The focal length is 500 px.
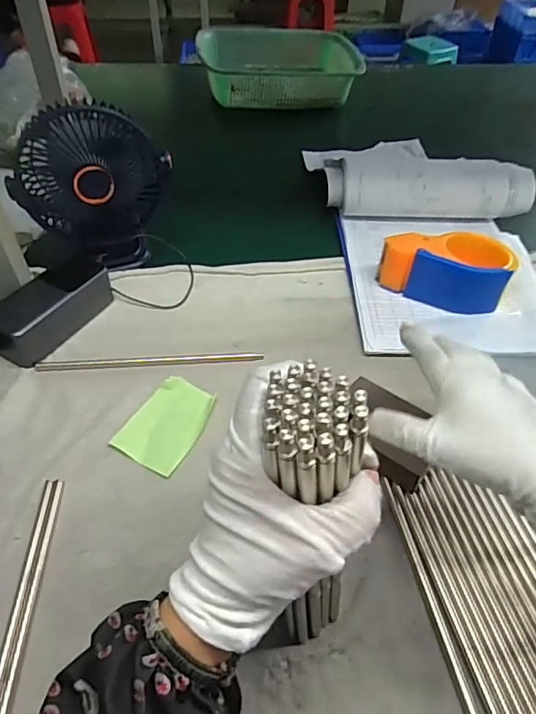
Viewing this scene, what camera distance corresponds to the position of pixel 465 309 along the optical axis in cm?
56.7

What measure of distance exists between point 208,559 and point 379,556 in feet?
0.686

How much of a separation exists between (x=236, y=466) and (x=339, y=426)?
5.2 centimetres

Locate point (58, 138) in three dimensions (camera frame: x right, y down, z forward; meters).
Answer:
(-0.218, -0.227, 0.524)

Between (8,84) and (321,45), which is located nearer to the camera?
(8,84)

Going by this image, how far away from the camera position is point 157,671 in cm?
21.1

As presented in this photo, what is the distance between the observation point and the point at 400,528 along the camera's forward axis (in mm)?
399

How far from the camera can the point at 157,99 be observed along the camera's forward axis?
3.398ft

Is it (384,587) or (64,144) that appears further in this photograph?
(64,144)

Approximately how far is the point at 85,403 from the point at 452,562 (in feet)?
1.127

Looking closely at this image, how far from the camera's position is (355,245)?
0.656 meters

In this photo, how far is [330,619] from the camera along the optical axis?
352 mm

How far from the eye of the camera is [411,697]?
0.325m

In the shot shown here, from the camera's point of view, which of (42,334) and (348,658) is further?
(42,334)

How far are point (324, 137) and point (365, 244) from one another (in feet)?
1.704

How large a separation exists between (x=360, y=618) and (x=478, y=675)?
0.081 m

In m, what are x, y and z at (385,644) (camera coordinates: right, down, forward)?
(0.080, 0.197, 0.345)

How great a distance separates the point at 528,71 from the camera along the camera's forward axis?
3.771ft

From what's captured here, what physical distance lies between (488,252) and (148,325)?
1.269 ft

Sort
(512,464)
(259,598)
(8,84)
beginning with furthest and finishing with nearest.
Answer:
(8,84), (512,464), (259,598)

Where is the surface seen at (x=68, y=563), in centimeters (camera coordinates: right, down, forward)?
(-15.0, 15.5, 37.8)

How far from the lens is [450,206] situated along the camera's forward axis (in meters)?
0.673

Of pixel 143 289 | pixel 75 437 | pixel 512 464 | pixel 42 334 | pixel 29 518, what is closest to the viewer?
pixel 512 464
